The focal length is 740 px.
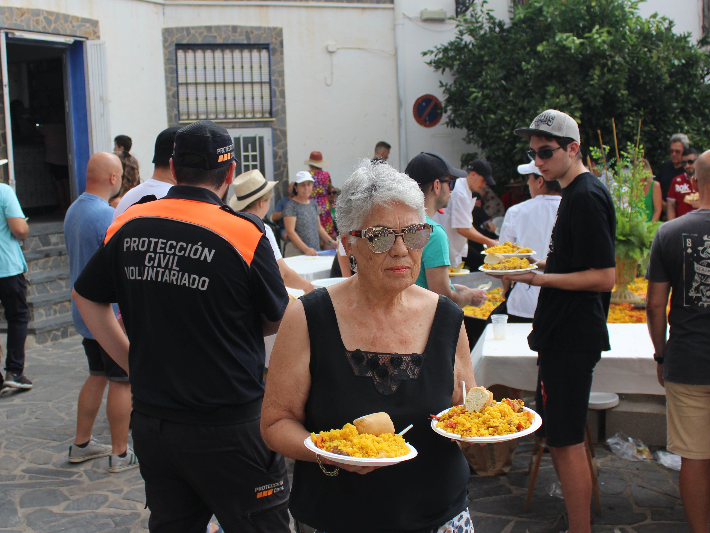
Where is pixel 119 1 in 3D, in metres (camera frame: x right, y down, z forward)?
(-3.74, -4.20, 11.61)

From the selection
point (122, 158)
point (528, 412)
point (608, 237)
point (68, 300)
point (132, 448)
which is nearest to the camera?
point (528, 412)

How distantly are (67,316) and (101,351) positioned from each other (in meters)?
4.90

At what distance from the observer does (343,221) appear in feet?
7.34

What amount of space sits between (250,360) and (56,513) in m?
2.38

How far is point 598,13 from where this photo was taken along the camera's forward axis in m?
12.5

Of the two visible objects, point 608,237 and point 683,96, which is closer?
point 608,237

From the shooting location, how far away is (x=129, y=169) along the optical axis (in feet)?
25.4

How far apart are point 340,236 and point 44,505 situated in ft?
10.7

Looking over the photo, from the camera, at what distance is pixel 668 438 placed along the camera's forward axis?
3.81m

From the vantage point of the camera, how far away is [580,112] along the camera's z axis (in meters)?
11.9

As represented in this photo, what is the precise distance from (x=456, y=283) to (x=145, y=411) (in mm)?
3639

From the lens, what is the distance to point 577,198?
3522mm

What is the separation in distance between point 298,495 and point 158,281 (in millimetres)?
923

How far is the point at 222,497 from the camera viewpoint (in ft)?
8.64

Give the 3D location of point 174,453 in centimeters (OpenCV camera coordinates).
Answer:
(-64, 67, 264)

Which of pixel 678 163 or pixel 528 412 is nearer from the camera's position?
pixel 528 412

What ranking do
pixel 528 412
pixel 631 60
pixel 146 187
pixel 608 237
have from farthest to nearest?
pixel 631 60 → pixel 146 187 → pixel 608 237 → pixel 528 412

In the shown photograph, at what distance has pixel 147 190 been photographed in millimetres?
4189

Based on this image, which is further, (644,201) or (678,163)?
(678,163)

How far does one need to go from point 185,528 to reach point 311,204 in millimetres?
6742

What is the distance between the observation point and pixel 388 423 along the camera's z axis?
198 centimetres

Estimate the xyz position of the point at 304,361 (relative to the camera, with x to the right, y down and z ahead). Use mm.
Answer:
(-144, 272, 2127)
